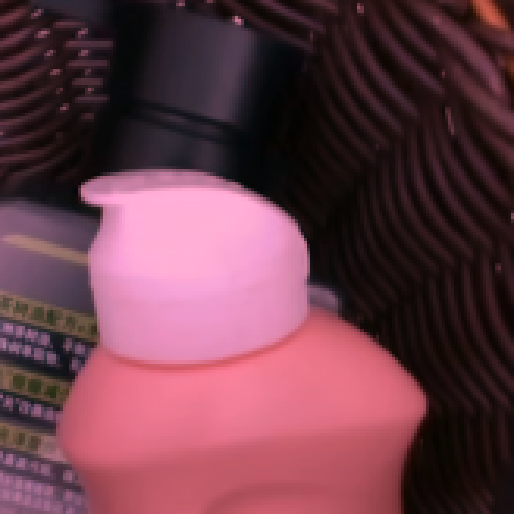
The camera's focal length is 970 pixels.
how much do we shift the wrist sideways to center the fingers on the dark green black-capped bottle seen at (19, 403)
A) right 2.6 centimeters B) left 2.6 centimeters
B)

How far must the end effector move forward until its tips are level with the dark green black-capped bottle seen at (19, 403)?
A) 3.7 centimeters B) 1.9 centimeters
B)

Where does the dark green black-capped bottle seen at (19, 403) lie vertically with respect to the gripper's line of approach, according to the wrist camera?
up 0.2 centimeters

